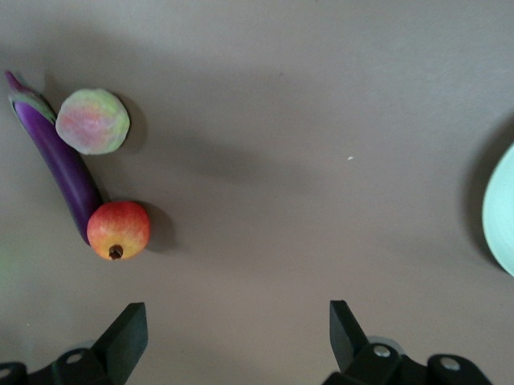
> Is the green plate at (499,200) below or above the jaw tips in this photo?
above
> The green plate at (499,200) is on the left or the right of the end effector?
right
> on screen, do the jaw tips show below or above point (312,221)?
below
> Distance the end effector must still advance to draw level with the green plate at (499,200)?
approx. 0.151 m
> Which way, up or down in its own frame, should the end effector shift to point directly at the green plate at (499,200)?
up
